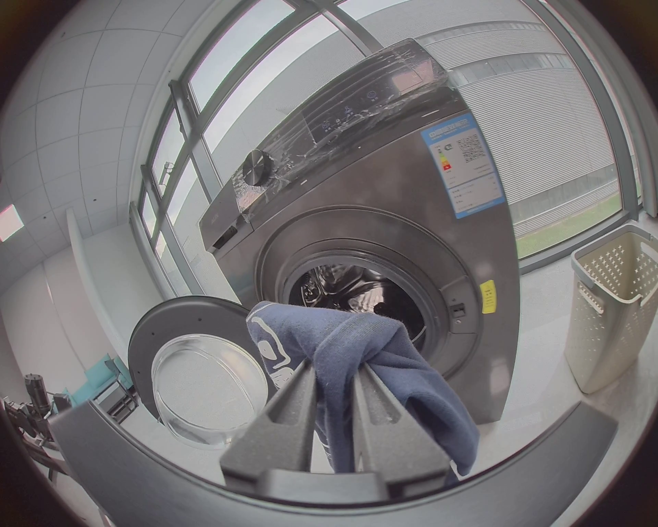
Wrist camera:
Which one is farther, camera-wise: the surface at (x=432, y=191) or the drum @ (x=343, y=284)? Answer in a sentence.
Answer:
Comparing the drum @ (x=343, y=284) and the surface at (x=432, y=191), the more distant object is the drum @ (x=343, y=284).
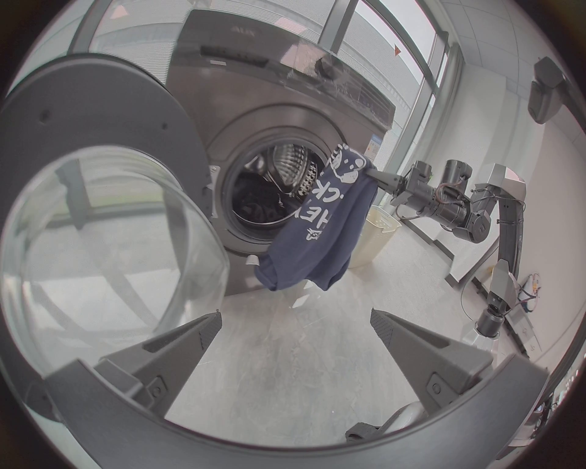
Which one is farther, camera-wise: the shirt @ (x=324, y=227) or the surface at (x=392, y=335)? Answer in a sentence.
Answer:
Comparing the surface at (x=392, y=335) and the shirt @ (x=324, y=227), the more distant object is the shirt @ (x=324, y=227).
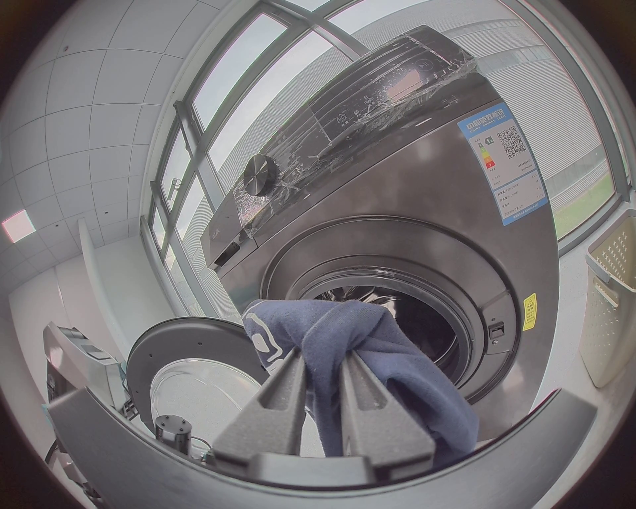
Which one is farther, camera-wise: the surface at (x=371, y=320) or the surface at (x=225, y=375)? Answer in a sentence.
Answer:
Comparing the surface at (x=225, y=375) and the surface at (x=371, y=320), the more distant object is the surface at (x=225, y=375).
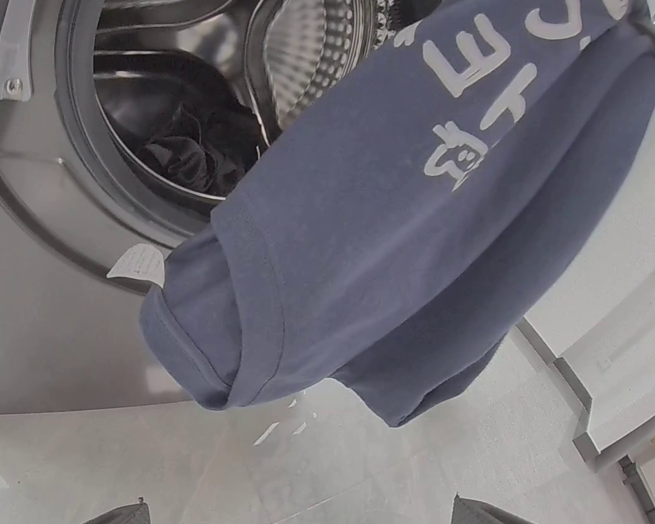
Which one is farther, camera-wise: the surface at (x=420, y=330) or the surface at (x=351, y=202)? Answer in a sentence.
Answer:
Comparing the surface at (x=351, y=202) and the surface at (x=420, y=330), the more distant object is the surface at (x=420, y=330).
